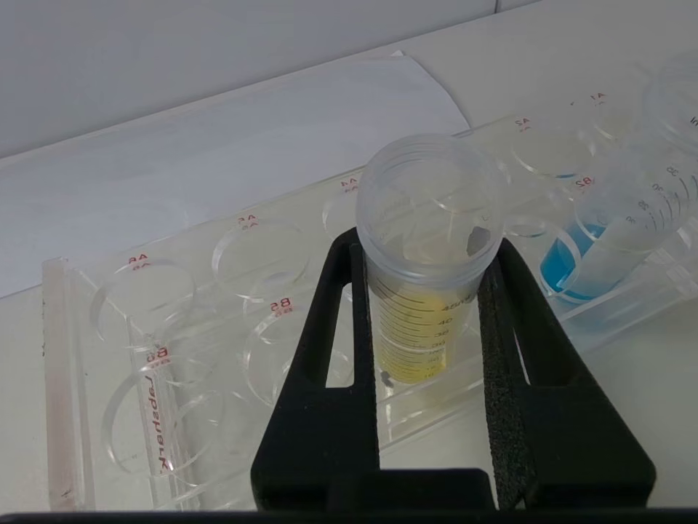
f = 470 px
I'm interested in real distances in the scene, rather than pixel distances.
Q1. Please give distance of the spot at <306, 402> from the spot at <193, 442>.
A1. 137 mm

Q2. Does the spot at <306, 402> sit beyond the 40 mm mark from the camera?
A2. yes

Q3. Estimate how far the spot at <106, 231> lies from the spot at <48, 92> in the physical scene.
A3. 102 mm

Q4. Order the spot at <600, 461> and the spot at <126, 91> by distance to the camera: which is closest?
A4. the spot at <600, 461>

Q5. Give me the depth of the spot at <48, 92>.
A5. 290 mm

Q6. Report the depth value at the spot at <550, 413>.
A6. 72 mm

